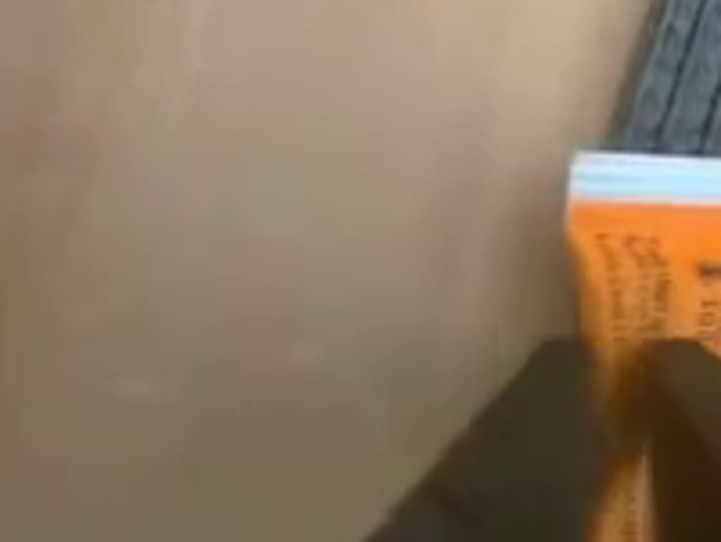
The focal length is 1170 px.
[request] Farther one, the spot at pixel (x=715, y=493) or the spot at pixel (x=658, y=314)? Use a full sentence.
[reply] In terms of distance to the camera, between the spot at pixel (x=715, y=493) and the spot at pixel (x=658, y=314) the larger belongs to the spot at pixel (x=658, y=314).
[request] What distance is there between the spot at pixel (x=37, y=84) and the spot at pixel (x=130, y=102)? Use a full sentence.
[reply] The Euclidean distance from the spot at pixel (x=37, y=84) to the spot at pixel (x=130, y=102) measures 0.7cm.
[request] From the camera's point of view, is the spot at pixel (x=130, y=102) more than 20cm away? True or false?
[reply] false
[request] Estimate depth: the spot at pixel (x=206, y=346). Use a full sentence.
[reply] The spot at pixel (x=206, y=346) has a depth from the camera of 10.2cm.
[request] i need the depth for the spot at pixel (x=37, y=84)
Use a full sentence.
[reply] The spot at pixel (x=37, y=84) lies at roughly 9.8cm from the camera.
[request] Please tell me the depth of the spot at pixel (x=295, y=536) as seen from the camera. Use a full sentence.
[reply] The estimated depth of the spot at pixel (x=295, y=536) from the camera is 10.5cm.
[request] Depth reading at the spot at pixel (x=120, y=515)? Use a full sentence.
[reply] The spot at pixel (x=120, y=515) appears at a camera distance of 10.1cm.
